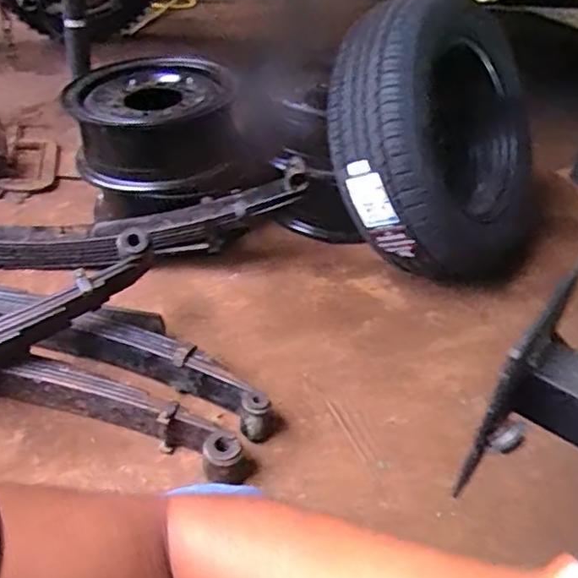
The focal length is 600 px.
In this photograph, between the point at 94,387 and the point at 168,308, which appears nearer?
the point at 94,387

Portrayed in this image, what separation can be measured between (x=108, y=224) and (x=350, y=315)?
588 millimetres

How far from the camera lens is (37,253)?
133.2 cm

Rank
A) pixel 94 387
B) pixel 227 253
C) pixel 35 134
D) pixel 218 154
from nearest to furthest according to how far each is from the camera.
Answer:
pixel 94 387 < pixel 218 154 < pixel 227 253 < pixel 35 134

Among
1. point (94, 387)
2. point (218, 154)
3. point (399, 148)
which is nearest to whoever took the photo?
point (94, 387)

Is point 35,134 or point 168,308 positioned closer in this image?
point 168,308

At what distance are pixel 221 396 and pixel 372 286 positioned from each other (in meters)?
0.507

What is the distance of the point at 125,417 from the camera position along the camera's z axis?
3.350 feet

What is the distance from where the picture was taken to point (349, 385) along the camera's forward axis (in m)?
1.195

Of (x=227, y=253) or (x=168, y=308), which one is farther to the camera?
(x=227, y=253)

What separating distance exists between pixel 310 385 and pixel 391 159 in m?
0.461

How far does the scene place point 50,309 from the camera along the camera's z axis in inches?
39.98

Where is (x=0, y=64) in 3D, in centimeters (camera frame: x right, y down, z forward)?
(-106.4, -82.8, 212.8)

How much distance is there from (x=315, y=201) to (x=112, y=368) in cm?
65.5

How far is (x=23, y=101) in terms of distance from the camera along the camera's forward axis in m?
2.179

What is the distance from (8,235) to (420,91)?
0.938 metres

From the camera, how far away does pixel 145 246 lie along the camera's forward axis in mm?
1075

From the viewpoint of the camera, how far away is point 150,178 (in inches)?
52.70

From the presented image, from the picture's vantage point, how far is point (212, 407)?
1.118 metres

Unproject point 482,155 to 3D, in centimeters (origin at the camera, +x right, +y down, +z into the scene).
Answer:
(48.2, -33.5, 152.9)

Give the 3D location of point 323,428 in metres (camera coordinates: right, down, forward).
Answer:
(0.060, 0.250, 1.101)

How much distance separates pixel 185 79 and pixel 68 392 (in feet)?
2.710

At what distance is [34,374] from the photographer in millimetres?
1040
